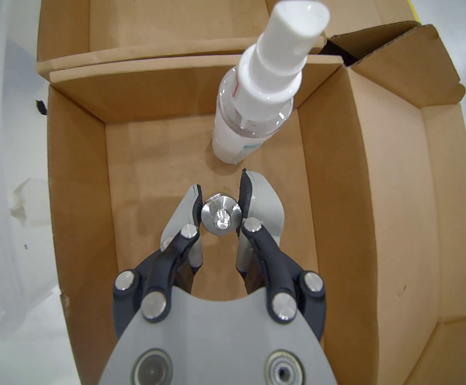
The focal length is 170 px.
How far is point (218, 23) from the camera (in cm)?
18.6
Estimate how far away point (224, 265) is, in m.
0.18
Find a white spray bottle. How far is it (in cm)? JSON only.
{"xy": [256, 92], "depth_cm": 6.8}
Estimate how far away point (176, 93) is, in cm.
14.1
